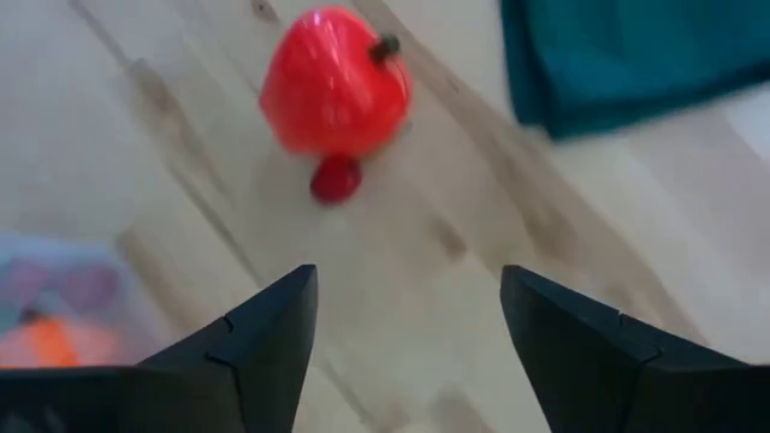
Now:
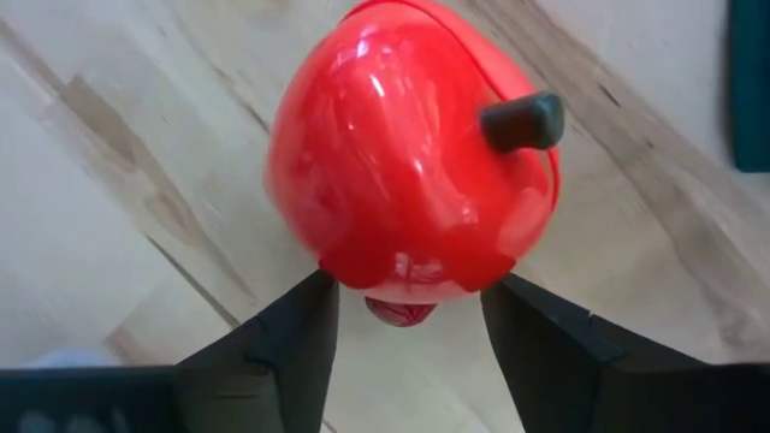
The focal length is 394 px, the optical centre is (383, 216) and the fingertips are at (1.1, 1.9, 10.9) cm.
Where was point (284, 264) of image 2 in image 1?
[261, 175]
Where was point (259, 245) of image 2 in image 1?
[245, 164]
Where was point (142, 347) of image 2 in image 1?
[152, 256]
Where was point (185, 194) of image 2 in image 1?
[199, 133]
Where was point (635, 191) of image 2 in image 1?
[469, 138]
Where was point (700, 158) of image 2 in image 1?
[500, 119]
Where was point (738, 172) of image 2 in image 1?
[520, 126]
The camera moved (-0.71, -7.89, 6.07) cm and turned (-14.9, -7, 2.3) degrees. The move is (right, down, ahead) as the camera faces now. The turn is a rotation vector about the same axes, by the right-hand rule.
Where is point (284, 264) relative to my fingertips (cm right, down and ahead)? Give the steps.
Match in image 1: (261, 175)
Lens distortion: small
Corrected for the turn = (261, 175) rotated by (14.9, 7, -2.3) degrees = (303, 73)
Parallax in y = 73 − 264 = -191 px
Pixels from centre = 73 − 216 = -143 px
Depth = (focal length × move down − pixels from centre × move ahead) / parallax = (394 × (-7.89) − (-143) × 6.07) / (-191) = (-3108.66 − (-868.01)) / (-191) = -2240.65 / (-191) = 11.7 cm
Right of the camera = (x − centre x) × depth / focal length = (284 − 383) × 11.7 / 394 = -2.9 cm
Down from the camera = (y − centre y) × depth / focal length = (264 − 216) × 11.7 / 394 = 1.4 cm
Offset = (right, down, depth) − fingertips = (-2.9, 1.4, 11.7) − (1.1, 1.9, 10.9) = (-4.0, -0.5, 0.8) cm
Between the fingers? maybe
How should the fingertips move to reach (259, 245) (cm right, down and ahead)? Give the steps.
Match in image 1: (245, 164)
Lens distortion: small
Corrected for the turn = (245, 164) rotated by (14.9, 7, -2.3) degrees = (286, 62)
Parallax in y = 62 − 245 = -183 px
Pixels from centre = 62 − 216 = -154 px
Depth = (focal length × move down − pixels from centre × move ahead) / parallax = (394 × (-7.89) − (-154) × 6.07) / (-183) = (-3108.66 − (-934.78)) / (-183) = -2173.88 / (-183) = 11.9 cm
Right of the camera = (x − centre x) × depth / focal length = (259 − 383) × 11.9 / 394 = -3.7 cm
Down from the camera = (y − centre y) × depth / focal length = (245 − 216) × 11.9 / 394 = 0.9 cm
Offset = (right, down, depth) − fingertips = (-3.7, 0.9, 11.9) − (1.1, 1.9, 10.9) = (-4.8, -1.0, 1.0) cm
Between the fingers? maybe
